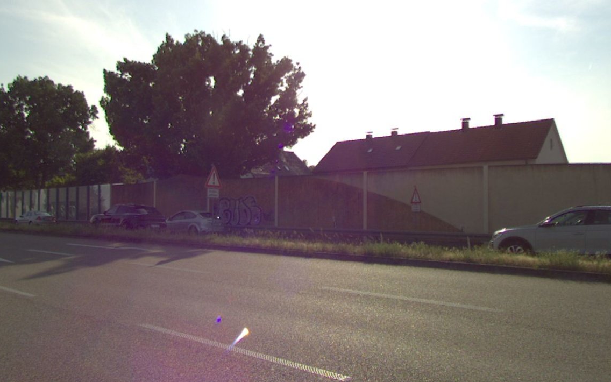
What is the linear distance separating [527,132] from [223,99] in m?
26.7

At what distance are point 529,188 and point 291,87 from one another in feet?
77.1

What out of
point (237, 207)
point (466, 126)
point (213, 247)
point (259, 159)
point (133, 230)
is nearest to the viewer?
point (213, 247)

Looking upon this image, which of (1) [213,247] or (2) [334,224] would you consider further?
(2) [334,224]

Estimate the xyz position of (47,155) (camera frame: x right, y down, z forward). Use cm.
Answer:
(-2921, -390, 5830)

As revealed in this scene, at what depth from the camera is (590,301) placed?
27.2 ft

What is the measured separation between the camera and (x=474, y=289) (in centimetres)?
948

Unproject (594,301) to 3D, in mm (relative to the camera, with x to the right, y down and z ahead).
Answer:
(4175, 1563, 8223)

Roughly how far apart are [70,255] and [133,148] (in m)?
25.7

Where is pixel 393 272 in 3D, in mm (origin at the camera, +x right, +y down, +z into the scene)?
(1864, 1689, 11703)

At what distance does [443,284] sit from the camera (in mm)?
9885

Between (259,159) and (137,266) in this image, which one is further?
(259,159)

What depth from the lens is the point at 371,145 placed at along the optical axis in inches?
2229

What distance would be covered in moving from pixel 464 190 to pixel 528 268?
13322mm

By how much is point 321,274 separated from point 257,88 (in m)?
29.7

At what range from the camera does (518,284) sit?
10.1 metres

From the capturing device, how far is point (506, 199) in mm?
23147

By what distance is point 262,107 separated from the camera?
3774 centimetres

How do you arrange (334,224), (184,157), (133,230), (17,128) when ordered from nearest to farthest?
(133,230), (334,224), (184,157), (17,128)

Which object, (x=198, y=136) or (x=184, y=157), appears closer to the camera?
(x=198, y=136)

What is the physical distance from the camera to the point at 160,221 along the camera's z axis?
2362 centimetres

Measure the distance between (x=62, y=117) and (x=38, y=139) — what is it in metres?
9.13

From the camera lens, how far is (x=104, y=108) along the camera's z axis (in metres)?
40.9
